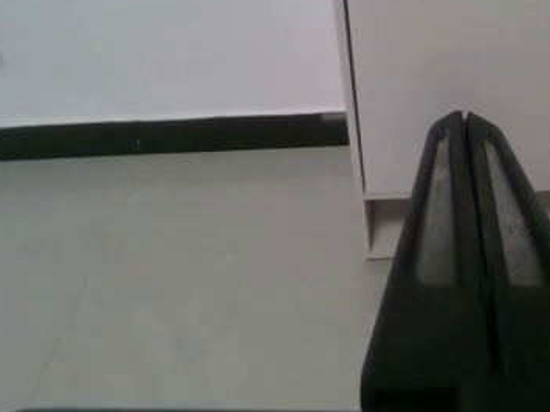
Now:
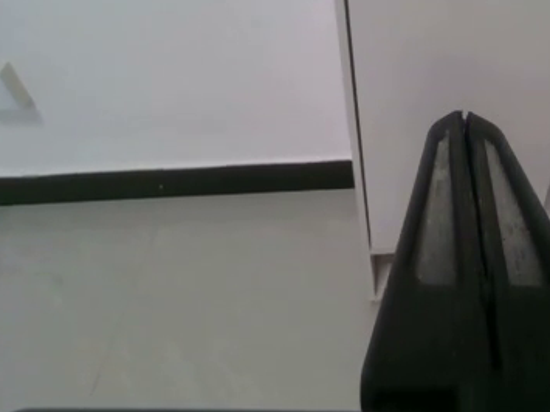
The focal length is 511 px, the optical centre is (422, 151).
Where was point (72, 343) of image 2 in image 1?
[33, 305]
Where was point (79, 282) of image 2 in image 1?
[45, 242]
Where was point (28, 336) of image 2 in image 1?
out of view
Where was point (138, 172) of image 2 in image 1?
[112, 124]
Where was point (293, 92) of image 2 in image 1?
[280, 29]
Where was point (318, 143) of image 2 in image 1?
[309, 91]
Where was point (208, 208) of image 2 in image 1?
[189, 165]
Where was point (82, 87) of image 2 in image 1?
[46, 23]
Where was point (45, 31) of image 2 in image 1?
out of view
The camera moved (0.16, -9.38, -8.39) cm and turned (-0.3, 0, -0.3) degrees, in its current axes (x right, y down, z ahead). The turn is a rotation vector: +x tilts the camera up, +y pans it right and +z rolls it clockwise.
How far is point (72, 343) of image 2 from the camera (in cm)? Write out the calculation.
Same point in image 1: (33, 305)
Lens distortion: small
Corrected for the turn = (33, 305) rotated by (0.3, 0, 0.3) degrees = (33, 300)
Disparity in y = 300 − 343 = -43 px
Pixels from centre = 300 − 151 = 149 px
Depth = (focal length × move down − pixels from centre × move ahead) / disparity = (511 × (-9.38) − 149 × (-8.39)) / (-43) = (-4793.18 − (-1250.11)) / (-43) = -3543.07 / (-43) = 82.4 cm
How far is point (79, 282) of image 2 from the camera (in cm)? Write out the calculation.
Same point in image 1: (45, 242)
Lens distortion: small
Corrected for the turn = (45, 242) rotated by (0.3, 0, 0.3) degrees = (45, 237)
Disparity in y = 237 − 282 = -45 px
Pixels from centre = 237 − 151 = 86 px
Depth = (focal length × move down − pixels from centre × move ahead) / disparity = (511 × (-9.38) − 86 × (-8.39)) / (-45) = (-4793.18 − (-721.54)) / (-45) = -4071.64 / (-45) = 90.5 cm
